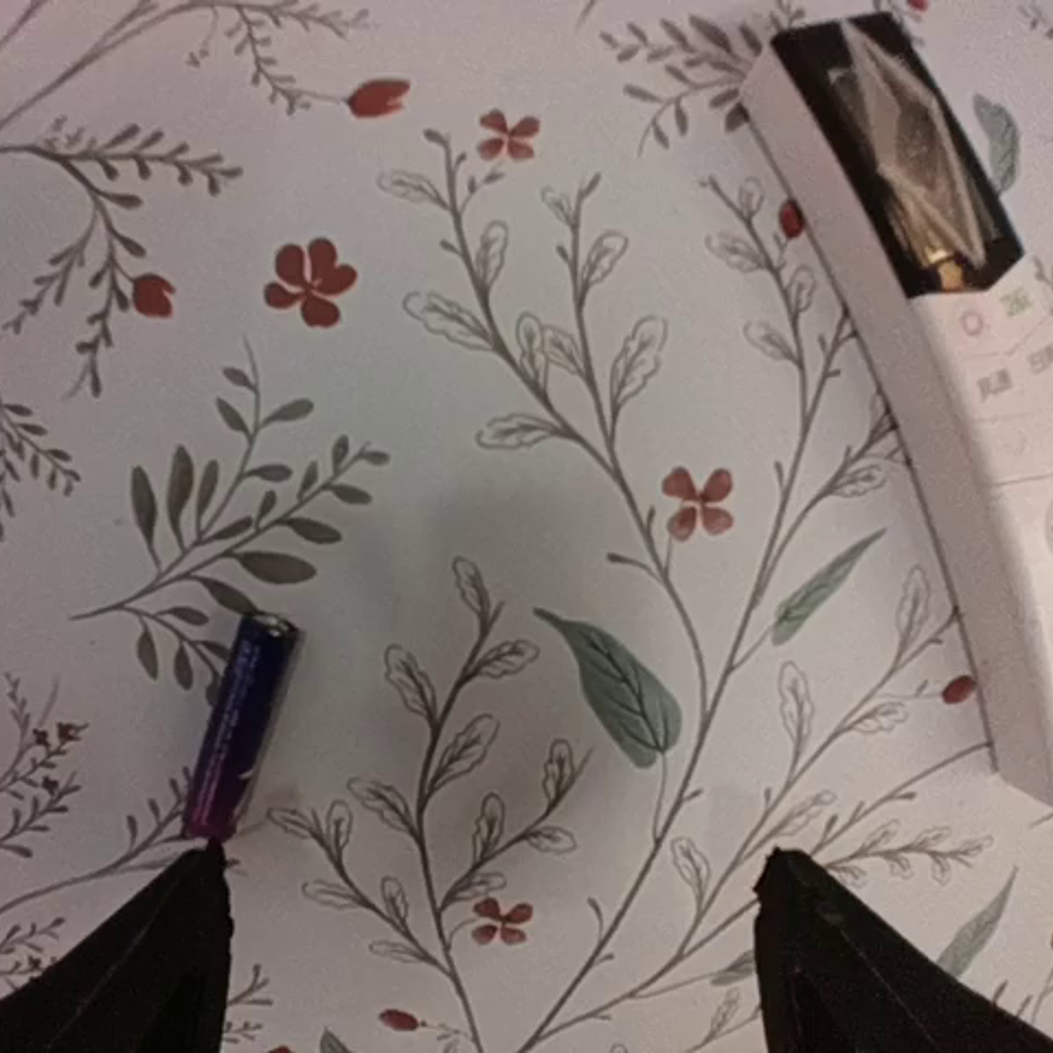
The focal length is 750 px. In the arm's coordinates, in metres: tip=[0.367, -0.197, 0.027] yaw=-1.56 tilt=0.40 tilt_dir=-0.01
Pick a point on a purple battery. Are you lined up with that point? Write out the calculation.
Purple battery: at (266, 637)
Where the gripper would land: (492, 795)
Offset right in the picture ≈ -0.037 m
Offset up in the picture ≈ 0.030 m
Picture right, in the arm's axes = (cos(yaw), sin(yaw)) = (cos(-1.56), sin(-1.56)) = (0.011, -1.000)
Picture up, in the arm's axes = (-sin(yaw), cos(yaw)) = (1.000, 0.011)
Move = offset right × picture right + offset up × picture up = -0.037 × (0.011, -1.000) + 0.030 × (1.000, 0.011) = (0.030, 0.037) m
New position = tip + move = (0.367, -0.197) + (0.030, 0.037) = (0.397, -0.160) m
Distance to move = √(0.030² + 0.037²) = 0.048 m
Lined up (within 0.02 m)? 0.048 ≥ 0.02, so no
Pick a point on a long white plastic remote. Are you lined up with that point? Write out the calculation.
Long white plastic remote: at (856, 126)
Where the gripper would land: (492, 795)
Offset right in the picture ≈ 0.060 m
Offset up in the picture ≈ 0.114 m
Picture right, in the arm's axes = (cos(yaw), sin(yaw)) = (cos(-1.56), sin(-1.56)) = (0.011, -1.000)
Picture up, in the arm's axes = (-sin(yaw), cos(yaw)) = (1.000, 0.011)
Move = offset right × picture right + offset up × picture up = 0.060 × (0.011, -1.000) + 0.114 × (1.000, 0.011) = (0.115, -0.059) m
New position = tip + move = (0.367, -0.197) + (0.115, -0.059) = (0.482, -0.256) m
Distance to move = √(0.115² + (-0.059)²) = 0.129 m
Lined up (within 0.02 m)? 0.129 ≥ 0.02, so no
